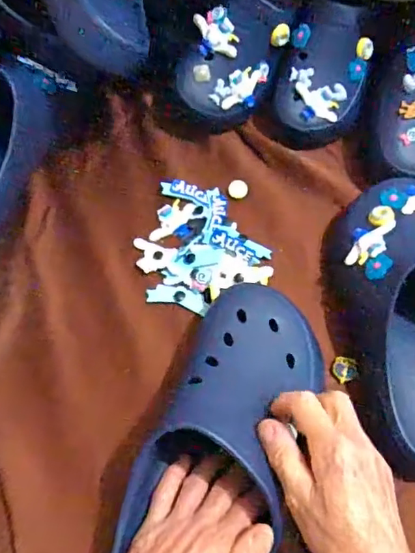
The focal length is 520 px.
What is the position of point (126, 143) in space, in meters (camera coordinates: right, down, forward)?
(-0.093, -0.152, 0.593)

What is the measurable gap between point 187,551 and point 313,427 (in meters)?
0.115

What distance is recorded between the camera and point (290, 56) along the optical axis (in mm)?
581

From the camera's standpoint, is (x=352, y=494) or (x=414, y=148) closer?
(x=352, y=494)

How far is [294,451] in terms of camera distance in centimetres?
34.5

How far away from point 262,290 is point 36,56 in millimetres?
360

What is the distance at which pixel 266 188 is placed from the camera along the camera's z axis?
1.940 ft

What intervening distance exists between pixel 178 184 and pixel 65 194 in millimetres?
124

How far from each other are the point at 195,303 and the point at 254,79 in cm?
27.4

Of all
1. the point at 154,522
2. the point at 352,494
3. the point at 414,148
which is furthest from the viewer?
the point at 414,148

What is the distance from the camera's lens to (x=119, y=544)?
0.360m

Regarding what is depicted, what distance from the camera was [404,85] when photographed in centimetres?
53.7

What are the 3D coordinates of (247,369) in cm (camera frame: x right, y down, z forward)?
(3.3, 7.5, 41.4)

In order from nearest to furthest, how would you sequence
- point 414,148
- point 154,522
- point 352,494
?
point 352,494
point 154,522
point 414,148

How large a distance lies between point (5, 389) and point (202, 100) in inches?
14.31

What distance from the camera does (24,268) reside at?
52.9 centimetres

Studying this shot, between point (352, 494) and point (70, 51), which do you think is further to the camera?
point (70, 51)

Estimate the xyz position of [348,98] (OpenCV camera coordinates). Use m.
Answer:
(0.163, -0.207, 0.588)

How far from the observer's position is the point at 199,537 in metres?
0.350

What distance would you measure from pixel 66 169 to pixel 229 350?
0.970 feet

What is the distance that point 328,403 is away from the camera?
0.368 m

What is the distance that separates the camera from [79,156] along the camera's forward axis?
0.585 metres
